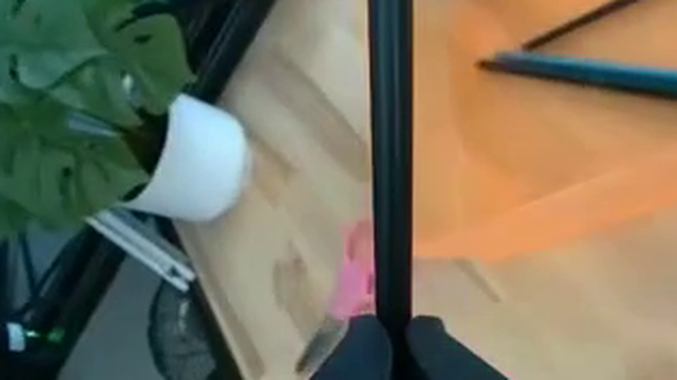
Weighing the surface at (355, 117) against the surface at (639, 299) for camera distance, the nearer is the surface at (639, 299).
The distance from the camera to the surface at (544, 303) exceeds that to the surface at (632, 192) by 59 mm.
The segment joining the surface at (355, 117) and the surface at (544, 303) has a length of 198 mm.
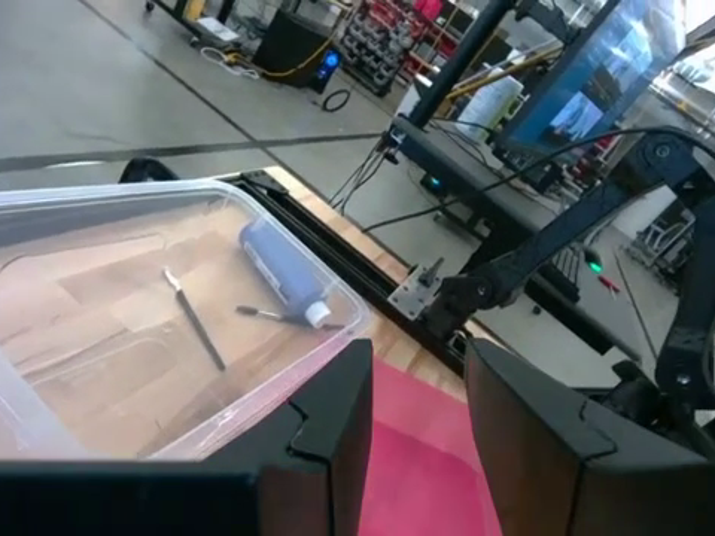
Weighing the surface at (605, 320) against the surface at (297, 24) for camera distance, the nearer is the surface at (605, 320).
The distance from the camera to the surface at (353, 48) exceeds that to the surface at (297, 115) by 1314 mm.
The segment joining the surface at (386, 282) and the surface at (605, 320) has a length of 644 mm.
